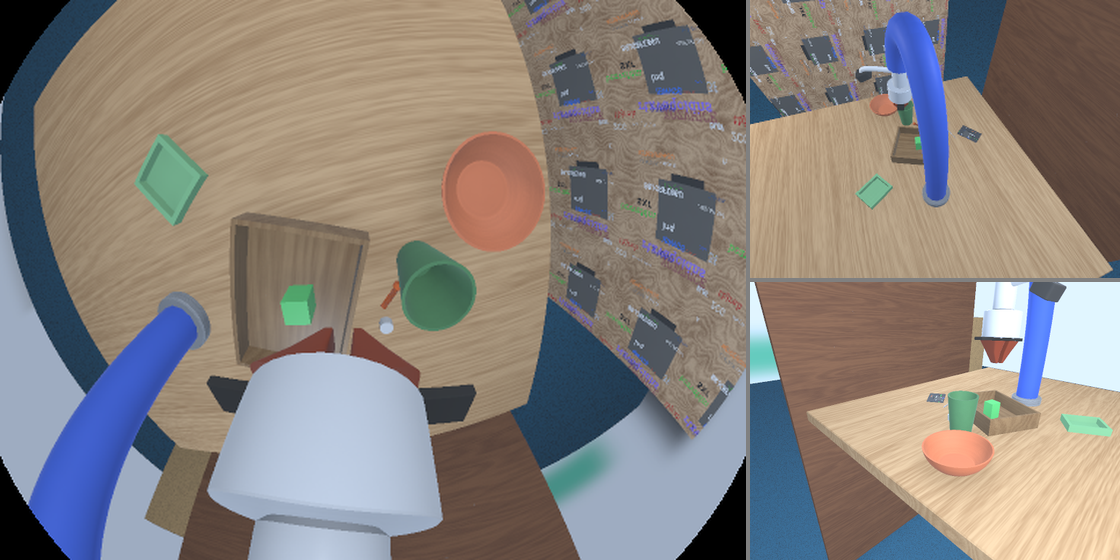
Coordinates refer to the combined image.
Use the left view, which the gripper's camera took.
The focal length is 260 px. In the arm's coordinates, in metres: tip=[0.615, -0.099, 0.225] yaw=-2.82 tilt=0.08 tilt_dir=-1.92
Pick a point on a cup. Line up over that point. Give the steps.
Cup: at (433, 288)
Going straight down, the gripper lands at: (350, 253)
Offset right in the image: about 0.088 m
Offset up in the image: about -0.029 m
Image right, in the arm's axes = (cos(yaw), sin(yaw)) = (cos(-2.82), sin(-2.82)) = (-0.949, -0.316)
Image up, in the arm's axes = (-sin(yaw), cos(yaw)) = (0.316, -0.949)
Move = offset right * image right + offset up * image up = 0.088 * (-0.949, -0.316) + (-0.029) * (0.316, -0.949) = (-0.093, 0.000) m
Target = tip + move = (0.615, -0.099) + (-0.093, 0.000) = (0.522, -0.099) m
Length of the move = sqrt((-0.093)^2 + 0.000^2) = 0.093 m
Lined up before the move (within 0.02 m)? 0.093 >= 0.02, so no
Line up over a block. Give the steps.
Block: at (299, 305)
Going straight down, the gripper lands at: (350, 253)
Offset right in the image: about -0.053 m
Offset up in the image: about -0.042 m
Image right, in the arm's axes = (cos(yaw), sin(yaw)) = (cos(-2.82), sin(-2.82)) = (-0.949, -0.316)
Image up, in the arm's axes = (-sin(yaw), cos(yaw)) = (0.316, -0.949)
Move = offset right * image right + offset up * image up = -0.053 * (-0.949, -0.316) + (-0.042) * (0.316, -0.949) = (0.037, 0.057) m
Target = tip + move = (0.615, -0.099) + (0.037, 0.057) = (0.652, -0.042) m
Length of the move = sqrt(0.037^2 + 0.057^2) = 0.068 m
Lined up before the move (within 0.02 m)? 0.068 >= 0.02, so no
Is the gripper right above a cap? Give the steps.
Cap: at (387, 326)
Going straight down, the gripper lands at: (350, 253)
Offset right in the image: about 0.043 m
Offset up in the image: about -0.090 m
Image right, in the arm's axes = (cos(yaw), sin(yaw)) = (cos(-2.82), sin(-2.82)) = (-0.949, -0.316)
Image up, in the arm's axes = (-sin(yaw), cos(yaw)) = (0.316, -0.949)
Move = offset right * image right + offset up * image up = 0.043 * (-0.949, -0.316) + (-0.090) * (0.316, -0.949) = (-0.069, 0.072) m
Target = tip + move = (0.615, -0.099) + (-0.069, 0.072) = (0.546, -0.027) m
Length of the move = sqrt((-0.069)^2 + 0.072^2) = 0.100 m
Lined up (within 0.02 m)? 0.100 >= 0.02, so no
